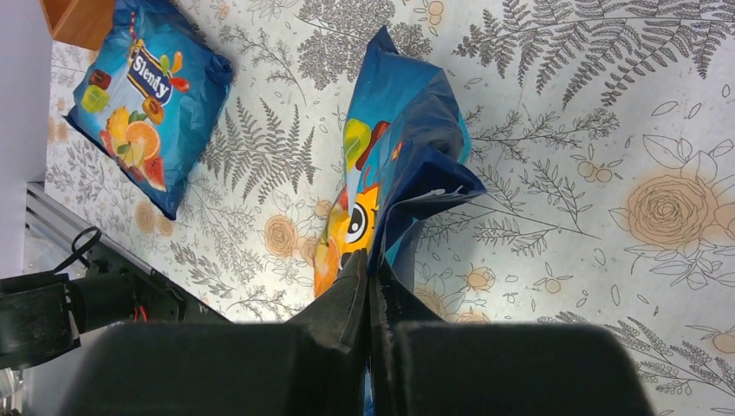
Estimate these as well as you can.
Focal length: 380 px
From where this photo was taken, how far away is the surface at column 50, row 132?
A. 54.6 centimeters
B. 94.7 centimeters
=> A. 54.6 centimeters
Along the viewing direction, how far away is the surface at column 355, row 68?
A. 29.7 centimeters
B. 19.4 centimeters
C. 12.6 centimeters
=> A. 29.7 centimeters
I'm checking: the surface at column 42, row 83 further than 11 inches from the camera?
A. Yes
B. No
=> A. Yes
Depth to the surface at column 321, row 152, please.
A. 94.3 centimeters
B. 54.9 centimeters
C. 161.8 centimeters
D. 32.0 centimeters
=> D. 32.0 centimeters
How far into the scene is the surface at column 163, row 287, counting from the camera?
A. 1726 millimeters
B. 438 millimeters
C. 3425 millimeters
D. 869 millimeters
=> B. 438 millimeters
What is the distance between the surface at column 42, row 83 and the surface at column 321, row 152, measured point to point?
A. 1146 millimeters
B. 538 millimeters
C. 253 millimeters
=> B. 538 millimeters
